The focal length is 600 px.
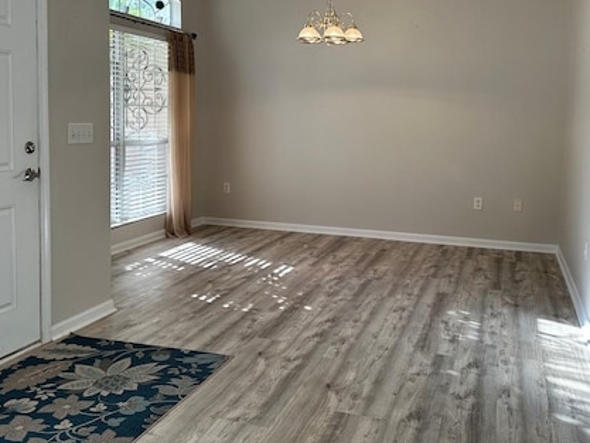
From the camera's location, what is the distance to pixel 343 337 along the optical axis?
11.9 ft

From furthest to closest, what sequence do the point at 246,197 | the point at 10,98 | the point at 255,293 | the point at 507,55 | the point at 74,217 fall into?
1. the point at 246,197
2. the point at 507,55
3. the point at 255,293
4. the point at 74,217
5. the point at 10,98

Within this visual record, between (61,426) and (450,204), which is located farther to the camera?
(450,204)

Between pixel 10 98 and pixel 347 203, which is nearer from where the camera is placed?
pixel 10 98

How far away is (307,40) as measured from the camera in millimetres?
4885

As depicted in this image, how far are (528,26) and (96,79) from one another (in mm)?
4151

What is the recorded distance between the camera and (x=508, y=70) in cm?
582

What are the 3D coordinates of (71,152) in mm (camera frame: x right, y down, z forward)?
(-1297, -404, 3488)

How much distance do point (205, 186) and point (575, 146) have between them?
3.98 meters

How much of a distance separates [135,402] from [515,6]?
5.00m

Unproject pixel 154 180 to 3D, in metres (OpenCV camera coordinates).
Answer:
(-1.42, -0.42, 6.13)

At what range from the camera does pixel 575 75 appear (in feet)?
16.8

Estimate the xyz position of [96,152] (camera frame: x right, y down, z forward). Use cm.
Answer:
(-122, -43, 370)

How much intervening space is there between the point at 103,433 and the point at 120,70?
376 centimetres

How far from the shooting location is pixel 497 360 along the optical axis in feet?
10.9

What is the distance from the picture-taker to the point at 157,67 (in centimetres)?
595

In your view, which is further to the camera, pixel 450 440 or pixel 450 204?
pixel 450 204

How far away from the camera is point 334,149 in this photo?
6.52 m

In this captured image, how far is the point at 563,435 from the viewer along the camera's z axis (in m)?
2.57

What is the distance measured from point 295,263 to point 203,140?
2.30m

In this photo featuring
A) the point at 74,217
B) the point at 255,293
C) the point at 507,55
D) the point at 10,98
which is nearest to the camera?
the point at 10,98

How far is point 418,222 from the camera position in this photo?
6360mm

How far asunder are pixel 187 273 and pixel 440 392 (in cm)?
257
